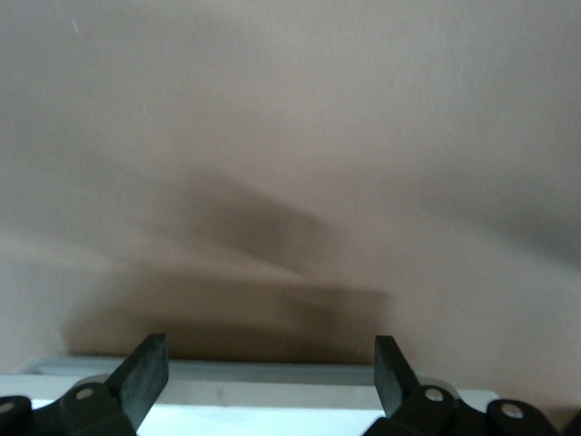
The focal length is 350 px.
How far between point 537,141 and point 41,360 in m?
0.350

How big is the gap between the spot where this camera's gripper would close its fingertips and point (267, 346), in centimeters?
9.1

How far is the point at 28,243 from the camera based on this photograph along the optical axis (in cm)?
21.7

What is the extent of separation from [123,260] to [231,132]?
110mm

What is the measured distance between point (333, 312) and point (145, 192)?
140 mm

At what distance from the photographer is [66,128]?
0.610 ft

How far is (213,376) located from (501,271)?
0.654ft

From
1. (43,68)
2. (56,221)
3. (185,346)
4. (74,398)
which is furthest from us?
(185,346)

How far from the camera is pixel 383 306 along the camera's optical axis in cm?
23.3

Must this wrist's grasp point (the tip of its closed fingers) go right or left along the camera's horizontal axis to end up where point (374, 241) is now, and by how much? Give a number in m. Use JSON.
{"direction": "right", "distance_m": 0.059}

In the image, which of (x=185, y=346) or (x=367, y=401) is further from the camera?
(x=185, y=346)

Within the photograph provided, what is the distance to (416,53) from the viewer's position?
167 millimetres

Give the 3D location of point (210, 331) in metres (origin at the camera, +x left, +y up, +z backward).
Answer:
(0.058, -0.077, -0.245)

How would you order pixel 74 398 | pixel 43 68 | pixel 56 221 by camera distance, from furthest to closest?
pixel 56 221
pixel 43 68
pixel 74 398

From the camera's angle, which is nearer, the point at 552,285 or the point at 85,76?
the point at 85,76

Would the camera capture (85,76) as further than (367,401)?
No

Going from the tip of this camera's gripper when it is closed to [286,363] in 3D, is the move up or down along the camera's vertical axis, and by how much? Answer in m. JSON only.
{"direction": "down", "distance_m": 0.042}

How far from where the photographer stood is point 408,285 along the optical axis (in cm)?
22.5

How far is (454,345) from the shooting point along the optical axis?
0.810 feet

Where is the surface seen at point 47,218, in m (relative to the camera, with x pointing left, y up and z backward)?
(0.147, 0.002, -0.209)

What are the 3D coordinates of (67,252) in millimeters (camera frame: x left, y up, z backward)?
(142, -20, -219)

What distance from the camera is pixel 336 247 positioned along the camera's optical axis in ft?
0.703

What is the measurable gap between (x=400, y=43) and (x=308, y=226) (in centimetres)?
10.6

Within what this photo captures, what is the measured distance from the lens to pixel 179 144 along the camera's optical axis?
18.9 centimetres

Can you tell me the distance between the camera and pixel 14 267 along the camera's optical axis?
0.737ft

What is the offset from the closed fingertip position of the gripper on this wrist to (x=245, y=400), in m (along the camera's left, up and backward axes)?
(0.016, -0.035, -0.027)

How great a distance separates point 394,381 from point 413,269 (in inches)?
4.42
